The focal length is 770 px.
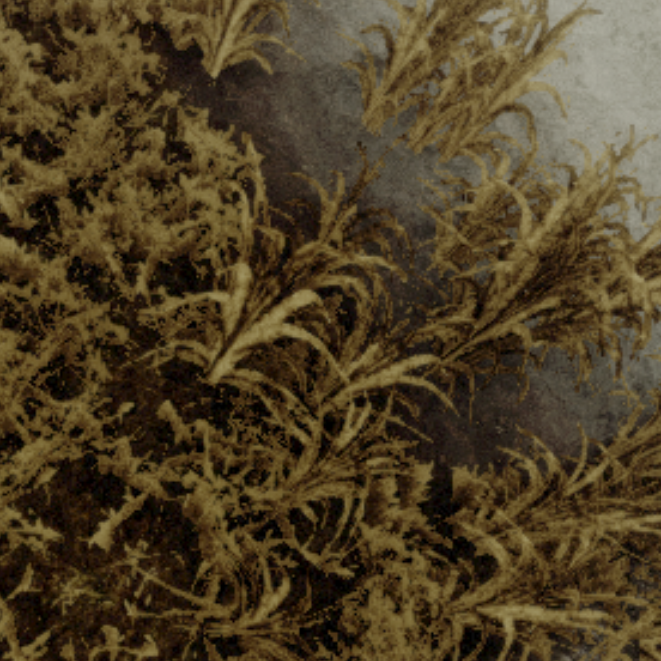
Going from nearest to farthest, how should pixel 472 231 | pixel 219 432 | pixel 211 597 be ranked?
pixel 211 597, pixel 219 432, pixel 472 231

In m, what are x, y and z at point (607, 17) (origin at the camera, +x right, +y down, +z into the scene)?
(2.89, -3.27, 7.49)

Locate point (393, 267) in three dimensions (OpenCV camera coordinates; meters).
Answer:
(0.30, -0.30, 3.45)

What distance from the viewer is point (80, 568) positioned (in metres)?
4.14

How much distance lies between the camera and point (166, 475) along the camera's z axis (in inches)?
164

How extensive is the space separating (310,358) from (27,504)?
1644mm

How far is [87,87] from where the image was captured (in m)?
4.71

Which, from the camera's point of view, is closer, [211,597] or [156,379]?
[211,597]

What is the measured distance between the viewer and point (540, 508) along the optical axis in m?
4.11

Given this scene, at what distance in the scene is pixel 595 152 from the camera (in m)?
6.64

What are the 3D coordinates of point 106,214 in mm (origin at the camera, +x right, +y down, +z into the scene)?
(-1271, -693, 4491)

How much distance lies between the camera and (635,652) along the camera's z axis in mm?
4385

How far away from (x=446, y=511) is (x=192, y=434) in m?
1.65

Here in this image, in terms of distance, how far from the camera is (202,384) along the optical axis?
467cm

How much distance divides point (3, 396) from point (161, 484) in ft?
3.14

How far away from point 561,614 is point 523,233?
78.2 inches

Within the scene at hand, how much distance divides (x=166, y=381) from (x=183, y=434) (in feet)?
1.18

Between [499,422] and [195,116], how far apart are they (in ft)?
9.81

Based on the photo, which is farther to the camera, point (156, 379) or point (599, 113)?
point (599, 113)

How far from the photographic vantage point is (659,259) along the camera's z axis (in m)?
4.45

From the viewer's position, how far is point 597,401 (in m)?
5.61

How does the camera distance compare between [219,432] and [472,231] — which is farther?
[472,231]

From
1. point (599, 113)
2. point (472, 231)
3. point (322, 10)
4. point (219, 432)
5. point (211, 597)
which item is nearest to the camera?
point (211, 597)
